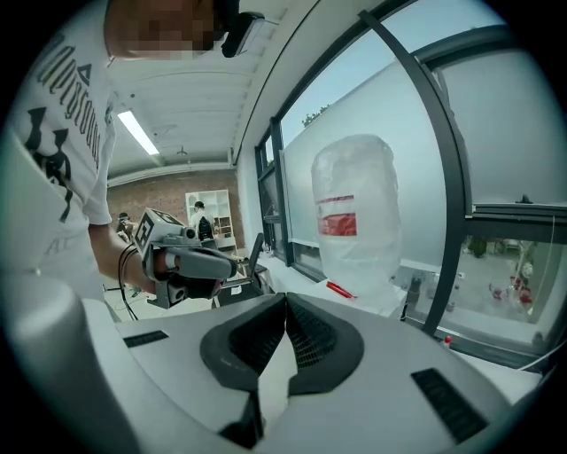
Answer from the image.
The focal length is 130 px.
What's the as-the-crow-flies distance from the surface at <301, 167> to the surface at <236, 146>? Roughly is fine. 2.2 m
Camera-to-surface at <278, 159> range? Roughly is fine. 1.8 m
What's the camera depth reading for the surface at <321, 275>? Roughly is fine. 1.5 m
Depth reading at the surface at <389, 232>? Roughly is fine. 0.3 m
